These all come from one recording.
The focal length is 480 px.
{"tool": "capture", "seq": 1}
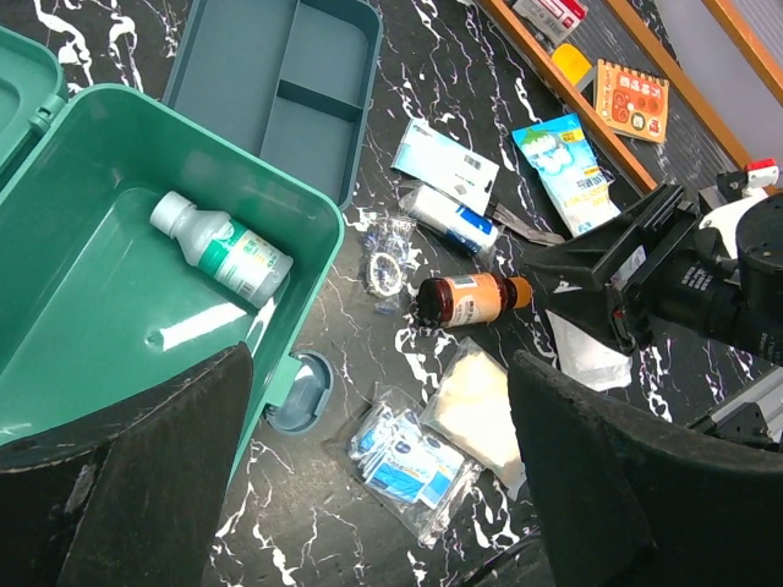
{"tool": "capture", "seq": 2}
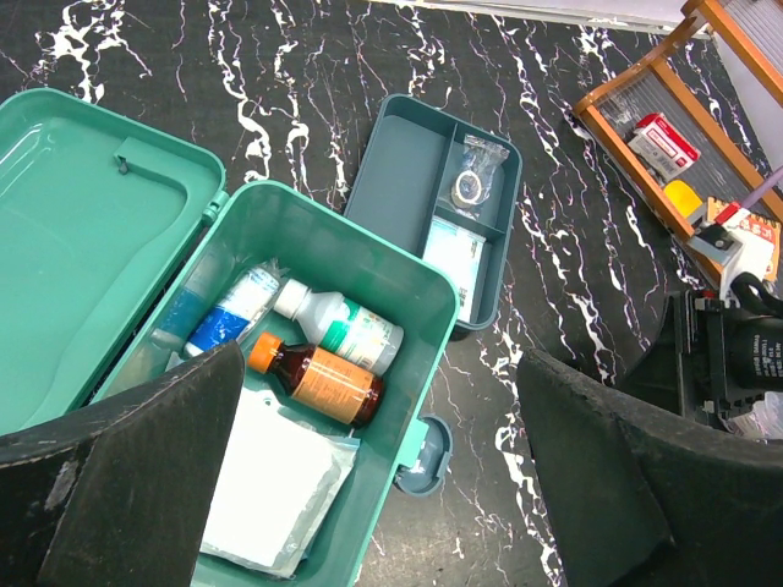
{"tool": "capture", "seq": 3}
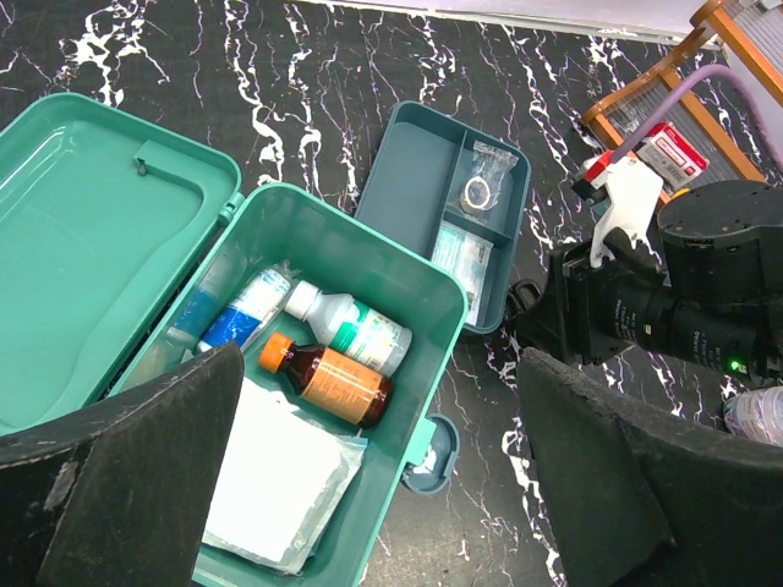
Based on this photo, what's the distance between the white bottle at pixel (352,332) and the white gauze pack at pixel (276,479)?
approx. 11.9 cm
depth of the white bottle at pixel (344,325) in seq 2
approx. 36.2 cm
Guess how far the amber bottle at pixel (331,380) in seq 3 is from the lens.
approx. 34.9 cm
